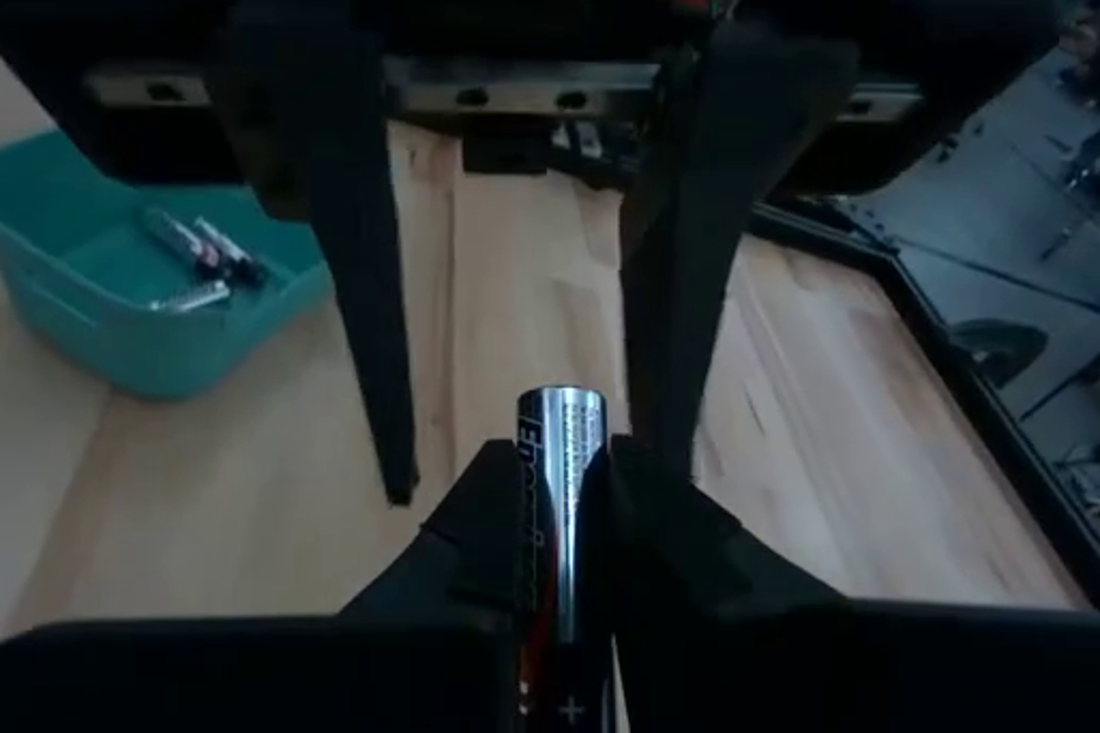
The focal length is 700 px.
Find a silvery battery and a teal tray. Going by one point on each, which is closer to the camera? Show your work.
Silvery battery: pixel (560, 412), depth: about 10.4 cm
Teal tray: pixel (84, 292), depth: about 22.7 cm
Comparison: 10.4 < 22.7
Closer to the camera: silvery battery
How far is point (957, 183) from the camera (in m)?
3.824
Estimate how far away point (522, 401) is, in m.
0.109
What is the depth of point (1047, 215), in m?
4.012
